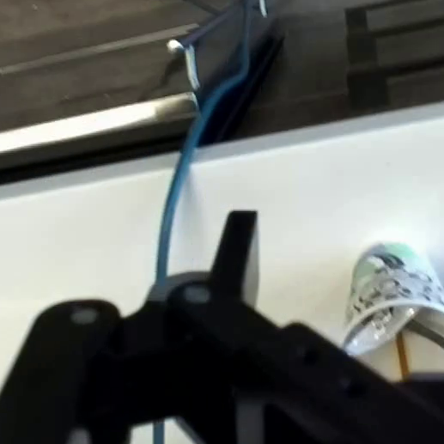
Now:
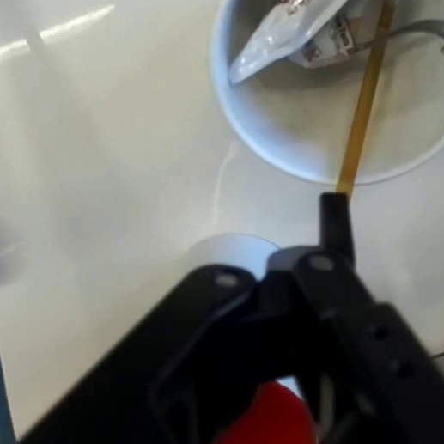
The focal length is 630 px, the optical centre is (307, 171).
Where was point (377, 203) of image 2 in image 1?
hidden
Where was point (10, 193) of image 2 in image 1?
hidden
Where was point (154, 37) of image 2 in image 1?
[282, 279]
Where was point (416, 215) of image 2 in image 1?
hidden
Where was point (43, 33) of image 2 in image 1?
hidden
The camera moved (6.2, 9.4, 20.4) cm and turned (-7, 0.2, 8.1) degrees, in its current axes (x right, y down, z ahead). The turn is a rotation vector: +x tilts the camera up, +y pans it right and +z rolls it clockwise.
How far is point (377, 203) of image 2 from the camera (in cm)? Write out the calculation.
Match in image 1: hidden, so can't triangulate
Depth by eye ≈ 35.8 cm
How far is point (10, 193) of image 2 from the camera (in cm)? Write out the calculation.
Match in image 1: hidden, so can't triangulate
Depth by eye ≈ 35.2 cm
